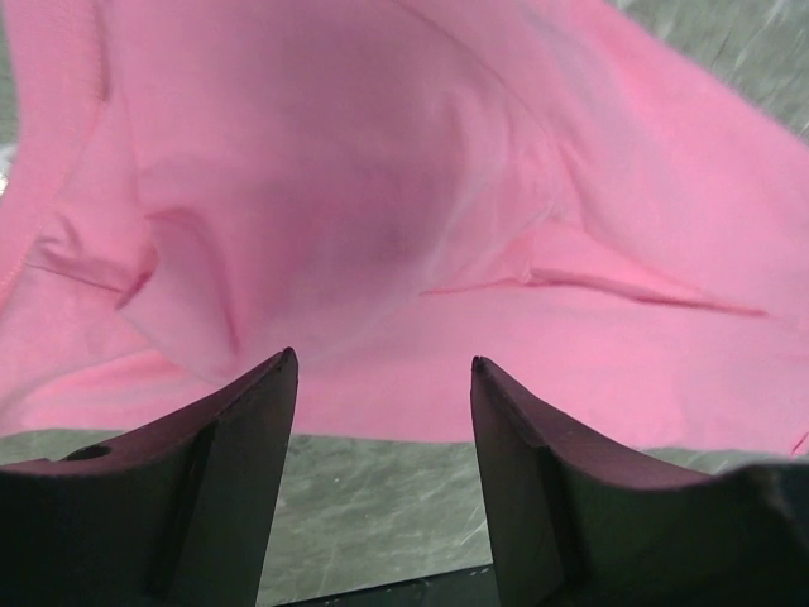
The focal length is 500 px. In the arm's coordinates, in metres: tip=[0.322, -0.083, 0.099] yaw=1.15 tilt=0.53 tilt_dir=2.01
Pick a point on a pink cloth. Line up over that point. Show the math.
Pink cloth: pixel (397, 190)
Where the gripper would land: (322, 262)
Error right in the image: about 0.035 m
Error up in the image: about 0.030 m
Image right, in the arm's axes = (cos(yaw), sin(yaw)) = (cos(1.15), sin(1.15)) = (0.408, 0.913)
Image up, in the arm's axes = (-sin(yaw), cos(yaw)) = (-0.913, 0.408)
Move = error right * image right + error up * image up = 0.035 * (0.408, 0.913) + 0.030 * (-0.913, 0.408) = (-0.013, 0.044) m
New position = tip + move = (0.322, -0.083) + (-0.013, 0.044) = (0.309, -0.039) m
Distance to move = sqrt((-0.013)^2 + 0.044^2) = 0.046 m
Lined up to begin with (within 0.02 m)? 0.046 >= 0.02, so no
